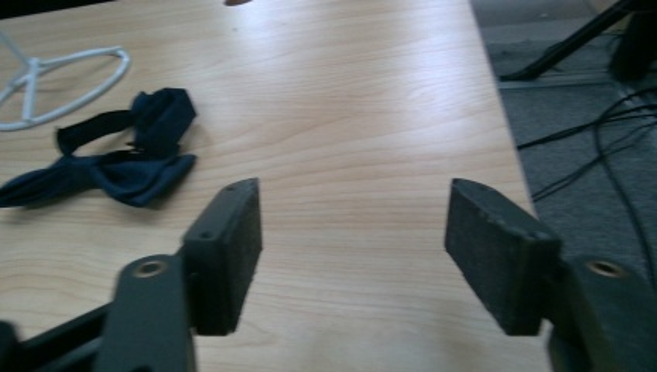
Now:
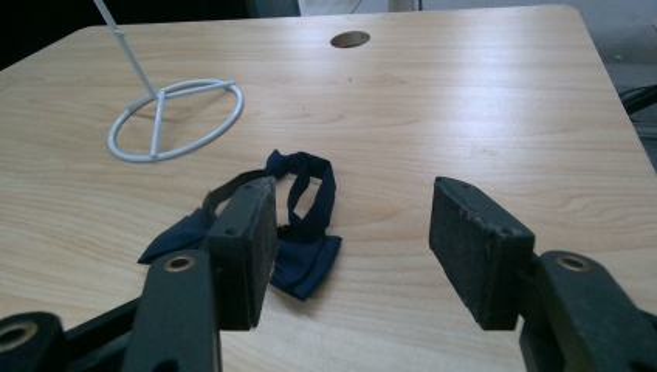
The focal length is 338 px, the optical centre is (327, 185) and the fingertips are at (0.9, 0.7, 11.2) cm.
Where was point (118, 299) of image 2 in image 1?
out of view
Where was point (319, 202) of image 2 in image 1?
[167, 122]
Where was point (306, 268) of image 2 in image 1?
[148, 180]
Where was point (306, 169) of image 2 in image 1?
[165, 100]
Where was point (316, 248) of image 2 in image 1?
[164, 164]
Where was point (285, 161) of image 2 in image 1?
[150, 99]
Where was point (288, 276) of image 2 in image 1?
[129, 188]
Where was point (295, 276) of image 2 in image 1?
[136, 187]
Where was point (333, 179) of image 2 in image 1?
[191, 105]
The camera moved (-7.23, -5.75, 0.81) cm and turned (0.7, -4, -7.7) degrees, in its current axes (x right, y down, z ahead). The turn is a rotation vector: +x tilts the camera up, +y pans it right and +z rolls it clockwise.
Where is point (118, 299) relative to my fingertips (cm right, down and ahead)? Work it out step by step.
In image 1: out of view, so can't triangulate
Estimated depth ≈ 20.3 cm
Right of the camera ≈ -12.7 cm
Down from the camera ≈ 6.9 cm
Offset = (right, down, depth) - fingertips = (-12.7, 6.9, 20.3) - (0.9, 0.7, 11.2) = (-13.6, 6.2, 9.1) cm
If I closed now, would that point be between the fingertips? no
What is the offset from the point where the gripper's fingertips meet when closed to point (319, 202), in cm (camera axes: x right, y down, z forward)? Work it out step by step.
In image 1: (167, 122)
Lens distortion: small
Without the rotation = (167, 122) rotated by (-0.7, 4, 7.7) degrees = (204, 109)
Parallax in x = 204 - 319 = -115 px
Pixels from centre = 204 - 327 = -123 px
Depth = (focal length * move right - pixels from centre * move ahead) / parallax = (338 * (-7.23) - (-123) * 0.81) / (-115) = (-2443.74 - (-99.63)) / (-115) = -2344.11 / (-115) = 20.4 cm
Right of the camera = (x - centre x) * depth / focal length = (319 - 327) * 20.4 / 338 = -0.5 cm
Down from the camera = (y - centre y) * depth / focal length = (202 - 185) * 20.4 / 338 = 1.0 cm
Offset = (right, down, depth) - fingertips = (-0.5, 1.0, 20.4) - (0.9, 0.7, 11.2) = (-1.4, 0.3, 9.2) cm
If I closed now, would that point be between the fingertips? no
